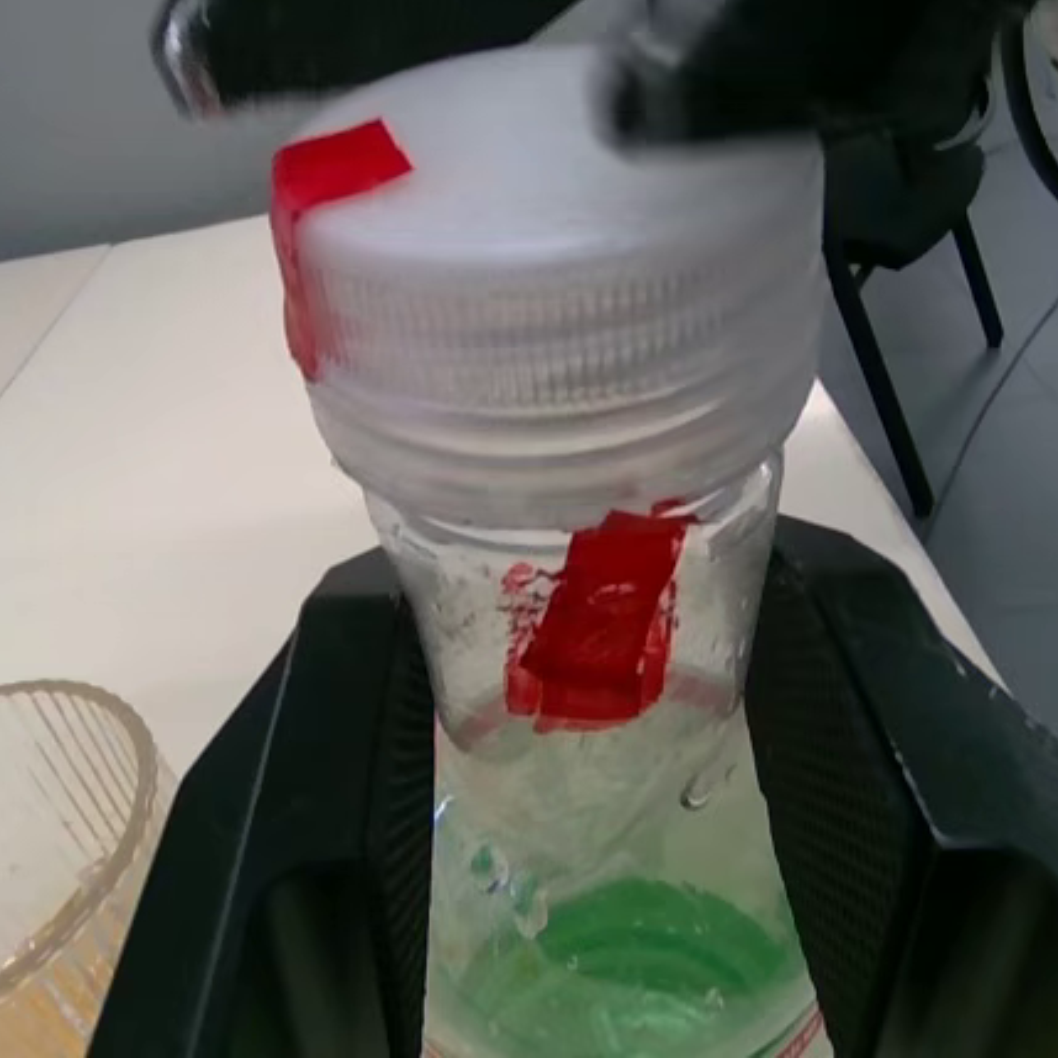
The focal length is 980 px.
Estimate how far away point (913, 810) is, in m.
0.056
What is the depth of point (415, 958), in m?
0.069
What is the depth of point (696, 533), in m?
0.065
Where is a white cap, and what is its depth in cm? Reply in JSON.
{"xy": [573, 319], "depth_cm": 5.4}
